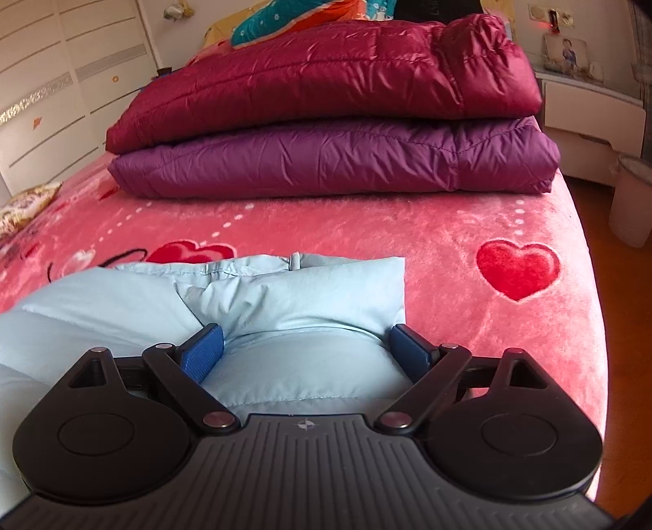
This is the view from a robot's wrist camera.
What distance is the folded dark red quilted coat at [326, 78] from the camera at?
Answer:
22.6 centimetres
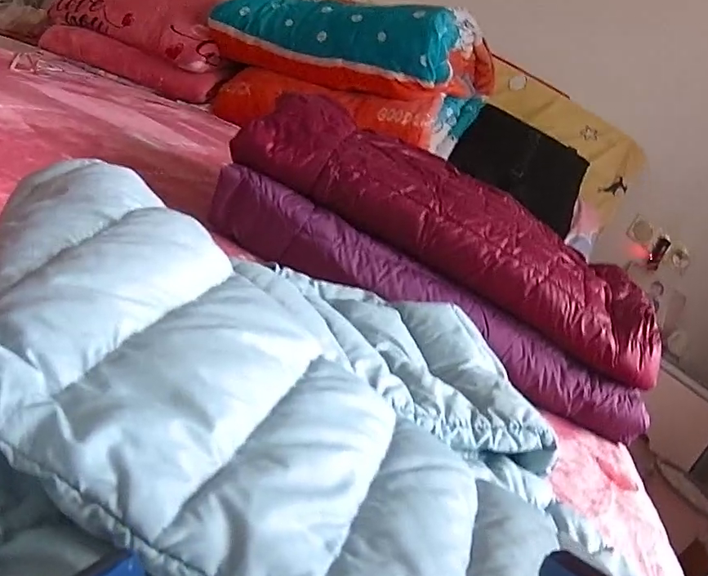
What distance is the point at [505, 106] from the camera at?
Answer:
179.9 centimetres
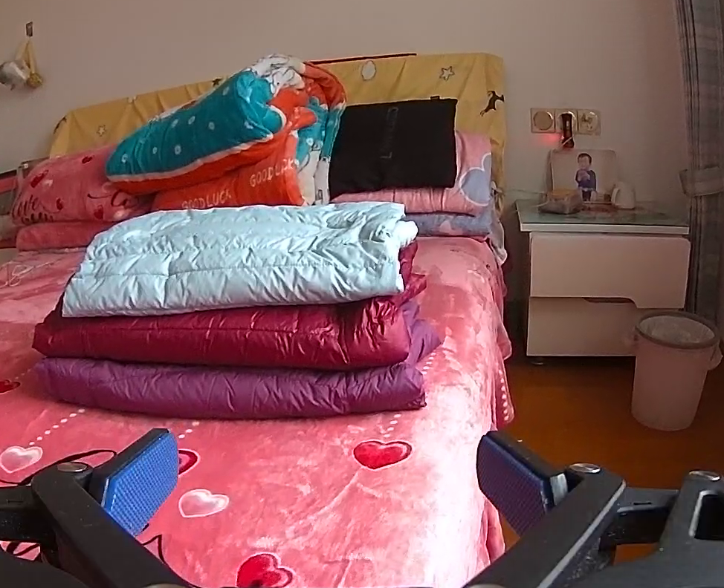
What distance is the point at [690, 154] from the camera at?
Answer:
140.4 centimetres
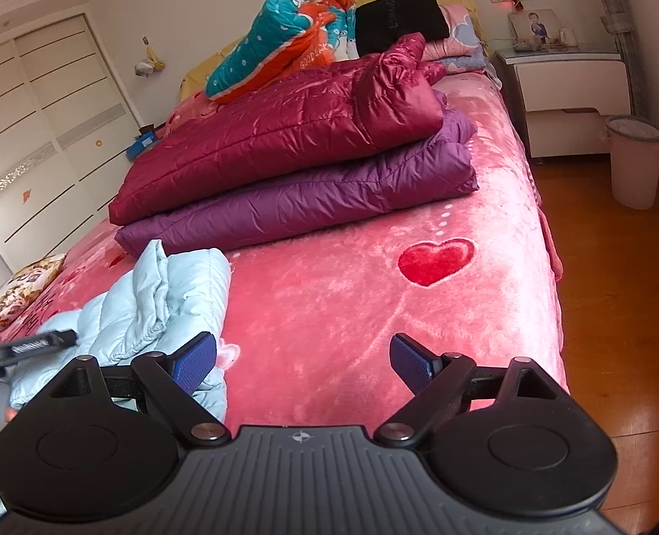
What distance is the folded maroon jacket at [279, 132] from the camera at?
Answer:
29.3 centimetres
